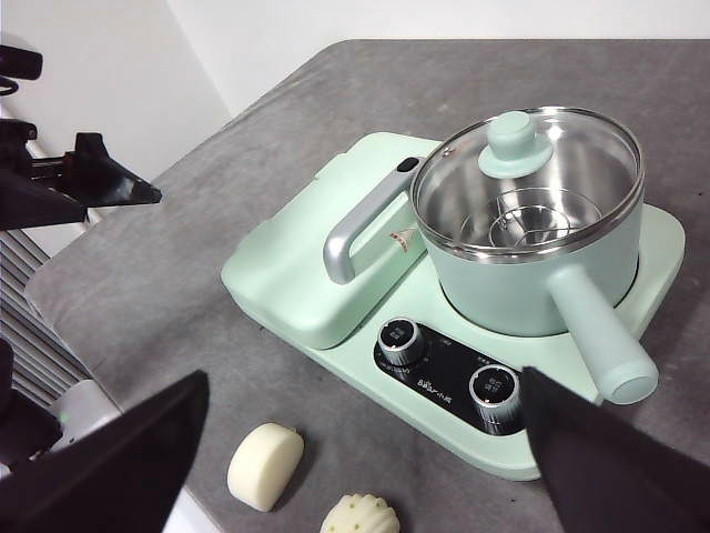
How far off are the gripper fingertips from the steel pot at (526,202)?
28 cm
